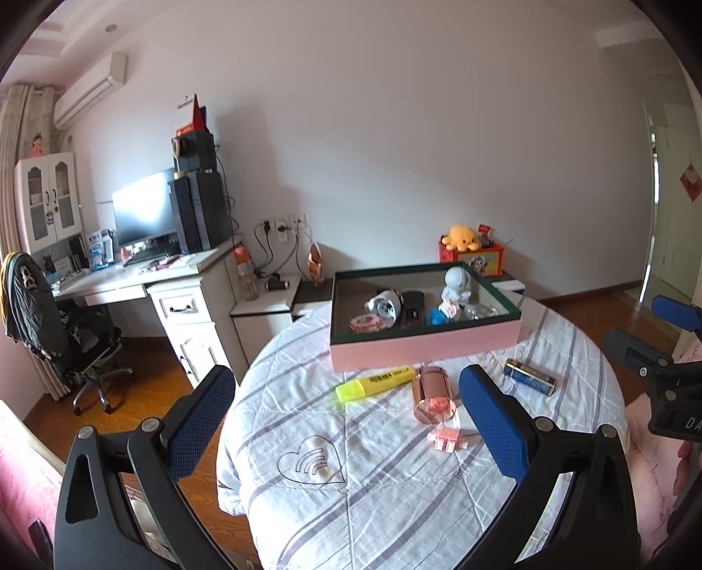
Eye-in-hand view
Input: the camera and the battery @ (x=530, y=377) more than 40 cm apart?
Output: Nope.
Input: Estimate depth: the spot at (x=159, y=254). Use centimeters.
Output: 121.2 cm.
Input: How far is the yellow highlighter @ (x=375, y=381) away from the rose-gold cylinder @ (x=431, y=400)? Use centimeters.
Output: 8.3 cm.
Input: What's the camera depth reading for the small pink clip @ (x=447, y=439)? Use centimeters.
Output: 21.9 cm.
Input: How much distance separates the camera from the rose-gold cylinder @ (x=431, y=400)? Use centimeters.
Output: 25.0 cm.
Input: What's the camera's distance to the spot at (x=383, y=518)? Use centimeters.
Output: 16.3 cm.
